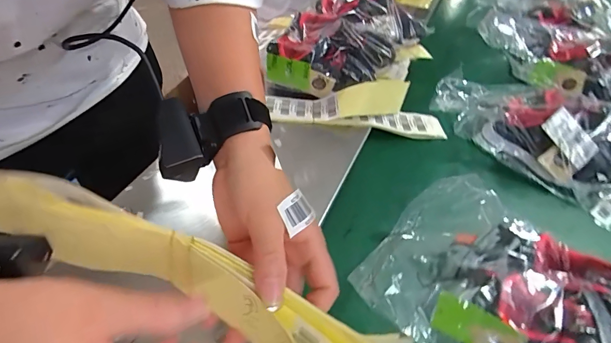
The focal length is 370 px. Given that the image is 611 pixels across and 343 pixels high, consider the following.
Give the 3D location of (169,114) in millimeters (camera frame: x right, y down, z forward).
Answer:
(-112, -46, 291)

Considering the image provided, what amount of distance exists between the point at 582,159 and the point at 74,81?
67.5cm

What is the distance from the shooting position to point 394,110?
0.636 metres

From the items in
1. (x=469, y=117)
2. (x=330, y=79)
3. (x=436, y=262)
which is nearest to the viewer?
(x=436, y=262)

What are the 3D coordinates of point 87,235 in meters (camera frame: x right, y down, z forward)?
(-0.163, 0.047, 0.263)

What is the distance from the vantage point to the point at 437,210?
458 millimetres

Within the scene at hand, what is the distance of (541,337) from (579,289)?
70 millimetres

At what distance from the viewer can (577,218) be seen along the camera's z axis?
0.544m

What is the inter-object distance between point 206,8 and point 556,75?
68.3 centimetres

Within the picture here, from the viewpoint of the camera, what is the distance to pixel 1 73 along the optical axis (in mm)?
324

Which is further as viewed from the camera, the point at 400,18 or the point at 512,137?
the point at 400,18

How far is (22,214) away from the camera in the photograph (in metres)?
0.265

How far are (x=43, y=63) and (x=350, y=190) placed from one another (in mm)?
394

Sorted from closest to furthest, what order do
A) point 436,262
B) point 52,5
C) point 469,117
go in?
point 52,5 → point 436,262 → point 469,117

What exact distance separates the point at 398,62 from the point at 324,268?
20.51 inches

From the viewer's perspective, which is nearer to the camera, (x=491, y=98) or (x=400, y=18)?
(x=491, y=98)

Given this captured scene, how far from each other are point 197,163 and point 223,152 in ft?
0.073

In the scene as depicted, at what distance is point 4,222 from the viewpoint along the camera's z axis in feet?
0.877

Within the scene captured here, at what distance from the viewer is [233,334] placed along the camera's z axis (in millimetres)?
258

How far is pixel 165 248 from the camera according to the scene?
26.1 centimetres

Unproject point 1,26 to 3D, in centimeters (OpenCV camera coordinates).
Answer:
(-20.7, -9.9, 23.2)

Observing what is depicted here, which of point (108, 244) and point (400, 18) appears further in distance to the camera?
point (400, 18)

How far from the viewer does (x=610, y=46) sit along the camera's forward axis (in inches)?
28.77
